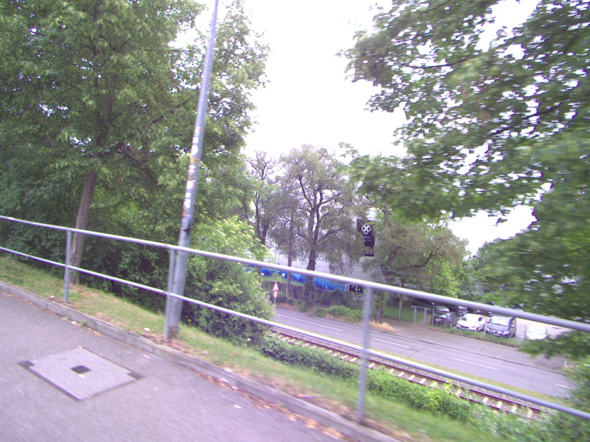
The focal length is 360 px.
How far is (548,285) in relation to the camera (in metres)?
3.33

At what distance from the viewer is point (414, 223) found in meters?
4.91

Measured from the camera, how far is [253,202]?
23.9ft

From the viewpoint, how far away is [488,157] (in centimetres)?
395

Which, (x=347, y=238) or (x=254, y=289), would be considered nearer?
(x=254, y=289)

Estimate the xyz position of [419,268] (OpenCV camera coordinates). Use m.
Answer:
(11.85, 4.39, 34.96)

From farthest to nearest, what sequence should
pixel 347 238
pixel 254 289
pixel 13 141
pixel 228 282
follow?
pixel 347 238
pixel 254 289
pixel 228 282
pixel 13 141

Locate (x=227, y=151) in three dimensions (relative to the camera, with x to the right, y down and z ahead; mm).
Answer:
(-1231, -1231, 6657)

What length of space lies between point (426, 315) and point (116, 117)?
3486cm

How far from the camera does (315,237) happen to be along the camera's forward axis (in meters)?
38.7

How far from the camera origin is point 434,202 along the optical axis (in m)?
4.53

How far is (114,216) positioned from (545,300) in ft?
28.9

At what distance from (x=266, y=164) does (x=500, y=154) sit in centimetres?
4005

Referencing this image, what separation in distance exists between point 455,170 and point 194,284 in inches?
279

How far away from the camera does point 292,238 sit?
37.4 metres

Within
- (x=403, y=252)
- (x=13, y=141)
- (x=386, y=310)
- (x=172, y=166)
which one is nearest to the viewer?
(x=172, y=166)

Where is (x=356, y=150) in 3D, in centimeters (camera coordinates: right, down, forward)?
(76, -83, 452)

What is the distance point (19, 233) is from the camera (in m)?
7.41

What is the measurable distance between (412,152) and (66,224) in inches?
290

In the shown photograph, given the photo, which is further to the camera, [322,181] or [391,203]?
[322,181]

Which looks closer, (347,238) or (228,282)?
(228,282)

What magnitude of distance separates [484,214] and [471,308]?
46.2 meters

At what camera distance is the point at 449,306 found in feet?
146
